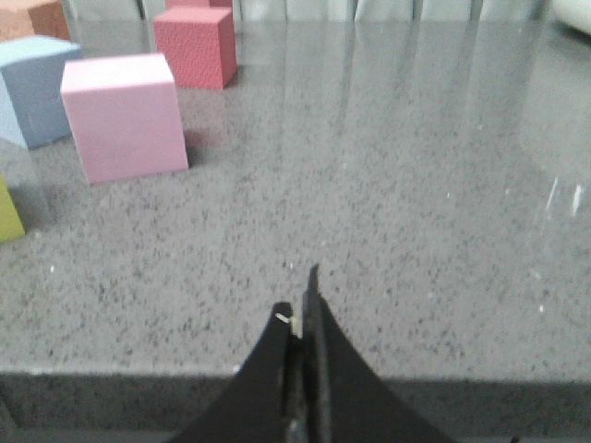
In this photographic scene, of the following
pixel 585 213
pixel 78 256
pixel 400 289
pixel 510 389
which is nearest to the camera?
pixel 510 389

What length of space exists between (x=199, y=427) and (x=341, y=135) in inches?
11.97

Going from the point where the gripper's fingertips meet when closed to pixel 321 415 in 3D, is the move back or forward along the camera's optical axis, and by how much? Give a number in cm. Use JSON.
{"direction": "back", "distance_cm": 4.6}

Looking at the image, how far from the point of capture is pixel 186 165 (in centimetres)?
30.3

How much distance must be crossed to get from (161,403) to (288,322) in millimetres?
108

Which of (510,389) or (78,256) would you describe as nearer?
(510,389)

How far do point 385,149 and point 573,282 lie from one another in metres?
0.155

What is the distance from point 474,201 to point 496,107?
168 mm

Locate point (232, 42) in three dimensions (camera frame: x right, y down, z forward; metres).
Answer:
(-0.061, -0.168, 0.457)

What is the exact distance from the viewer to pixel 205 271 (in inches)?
8.66

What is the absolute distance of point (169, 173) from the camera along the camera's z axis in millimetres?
301

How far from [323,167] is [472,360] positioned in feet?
0.541

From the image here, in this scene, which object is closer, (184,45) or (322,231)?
(322,231)

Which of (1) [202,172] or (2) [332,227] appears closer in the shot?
(2) [332,227]

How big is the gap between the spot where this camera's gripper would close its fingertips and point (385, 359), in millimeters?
74

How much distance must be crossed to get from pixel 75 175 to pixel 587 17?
0.596 metres

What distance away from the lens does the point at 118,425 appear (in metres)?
0.186

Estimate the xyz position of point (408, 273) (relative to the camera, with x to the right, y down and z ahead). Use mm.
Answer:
(56, 30, 218)

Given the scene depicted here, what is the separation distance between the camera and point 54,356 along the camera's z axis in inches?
7.06

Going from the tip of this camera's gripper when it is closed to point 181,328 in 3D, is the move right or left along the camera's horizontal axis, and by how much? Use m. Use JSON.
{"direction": "left", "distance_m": 0.050}

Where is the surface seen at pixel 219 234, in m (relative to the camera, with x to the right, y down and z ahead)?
(-0.040, 0.013, 0.245)

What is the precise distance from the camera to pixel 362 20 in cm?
70.6

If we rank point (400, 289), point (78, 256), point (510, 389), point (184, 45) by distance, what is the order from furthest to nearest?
point (184, 45) > point (78, 256) > point (400, 289) > point (510, 389)

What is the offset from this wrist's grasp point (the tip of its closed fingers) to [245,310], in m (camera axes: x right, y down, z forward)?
(-0.024, 0.012, 0.082)

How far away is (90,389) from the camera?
0.177m

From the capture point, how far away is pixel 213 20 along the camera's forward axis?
0.412 meters

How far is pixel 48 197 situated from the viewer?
10.90 inches
